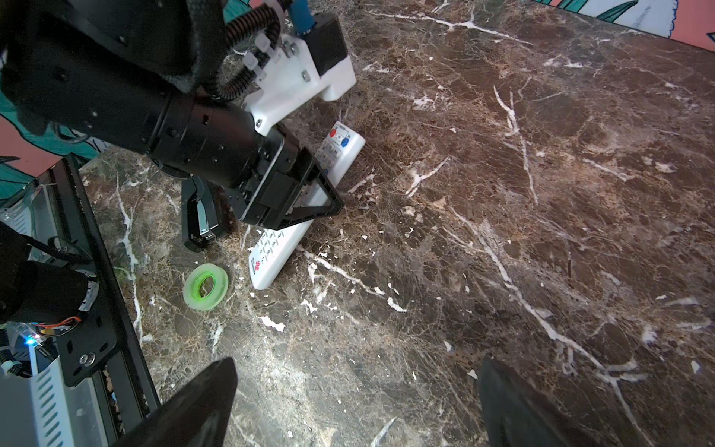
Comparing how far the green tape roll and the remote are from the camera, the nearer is the remote.
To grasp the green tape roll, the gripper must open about 5.2 centimeters.
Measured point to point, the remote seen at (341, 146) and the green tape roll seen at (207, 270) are 21.7 centimeters apart.
